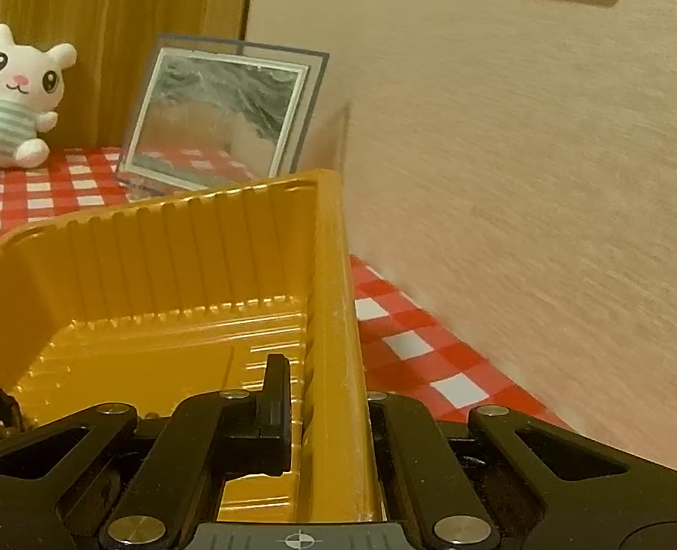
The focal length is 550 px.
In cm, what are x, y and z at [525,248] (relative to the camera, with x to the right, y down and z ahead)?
(11.9, -1.6, 34.0)

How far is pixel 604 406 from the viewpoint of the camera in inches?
11.29

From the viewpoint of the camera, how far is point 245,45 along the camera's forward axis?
0.512 metres

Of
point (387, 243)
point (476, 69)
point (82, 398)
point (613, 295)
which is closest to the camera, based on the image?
point (82, 398)

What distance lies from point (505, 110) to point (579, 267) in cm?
11.6

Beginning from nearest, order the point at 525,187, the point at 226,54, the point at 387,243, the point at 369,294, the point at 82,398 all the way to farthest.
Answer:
the point at 82,398 → the point at 525,187 → the point at 369,294 → the point at 387,243 → the point at 226,54

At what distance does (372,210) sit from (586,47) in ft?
0.840

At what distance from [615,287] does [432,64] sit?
226 millimetres

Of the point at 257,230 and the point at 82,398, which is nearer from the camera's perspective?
the point at 82,398

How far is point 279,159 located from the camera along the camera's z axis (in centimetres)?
49.5

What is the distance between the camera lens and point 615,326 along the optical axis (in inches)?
11.06

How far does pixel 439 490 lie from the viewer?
0.068 m

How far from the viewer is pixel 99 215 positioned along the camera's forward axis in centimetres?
29.1

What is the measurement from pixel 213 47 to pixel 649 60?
1.395 ft

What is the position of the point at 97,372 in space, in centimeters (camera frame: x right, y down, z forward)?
(-11.8, 5.0, 25.3)

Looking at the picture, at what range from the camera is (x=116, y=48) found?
66.5 cm

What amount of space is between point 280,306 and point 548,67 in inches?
8.47

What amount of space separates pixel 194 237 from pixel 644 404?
261 mm

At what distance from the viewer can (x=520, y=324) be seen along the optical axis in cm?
34.6

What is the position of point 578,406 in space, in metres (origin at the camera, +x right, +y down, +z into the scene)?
(0.144, 0.080, 0.304)

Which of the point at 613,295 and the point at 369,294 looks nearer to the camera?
the point at 613,295

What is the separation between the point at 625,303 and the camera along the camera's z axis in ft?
0.902

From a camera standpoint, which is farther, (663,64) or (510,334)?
(510,334)
